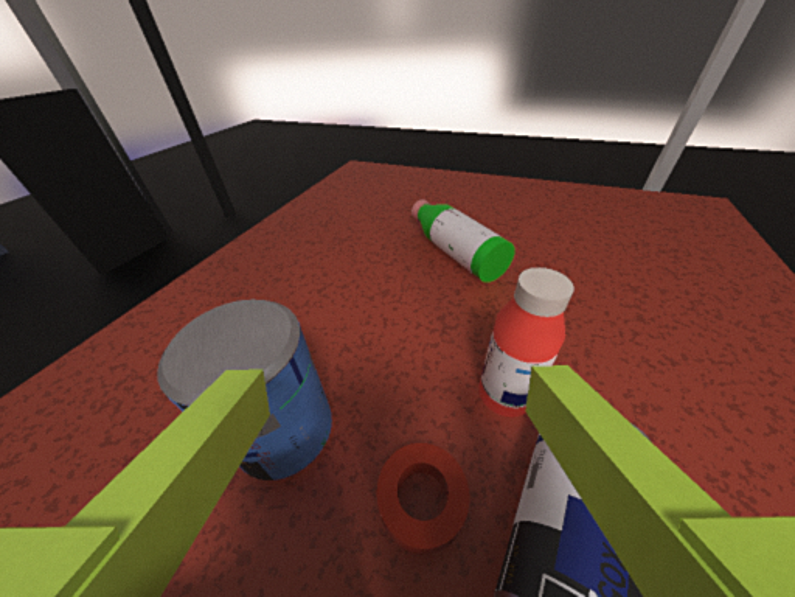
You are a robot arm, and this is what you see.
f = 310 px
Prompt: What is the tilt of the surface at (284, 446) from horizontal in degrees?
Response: 90

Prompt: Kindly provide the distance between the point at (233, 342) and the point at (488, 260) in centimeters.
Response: 26.7

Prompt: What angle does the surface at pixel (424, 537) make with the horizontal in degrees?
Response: 0

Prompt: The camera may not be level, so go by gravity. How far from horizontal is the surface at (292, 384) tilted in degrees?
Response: 90

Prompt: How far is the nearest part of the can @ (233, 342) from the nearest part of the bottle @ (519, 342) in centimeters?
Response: 12.3

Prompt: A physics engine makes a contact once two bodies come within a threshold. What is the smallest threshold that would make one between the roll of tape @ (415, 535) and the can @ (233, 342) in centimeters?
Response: 4.9

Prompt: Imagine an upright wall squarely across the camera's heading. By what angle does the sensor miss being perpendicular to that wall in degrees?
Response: 48

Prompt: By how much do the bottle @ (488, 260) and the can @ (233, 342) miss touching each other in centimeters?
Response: 20.9

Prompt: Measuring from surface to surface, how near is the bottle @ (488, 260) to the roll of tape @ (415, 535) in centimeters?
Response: 19.9

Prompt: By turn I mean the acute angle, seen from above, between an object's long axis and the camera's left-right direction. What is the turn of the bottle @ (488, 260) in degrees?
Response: 60

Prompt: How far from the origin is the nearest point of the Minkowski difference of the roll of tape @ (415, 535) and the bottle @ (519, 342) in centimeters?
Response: 5.7

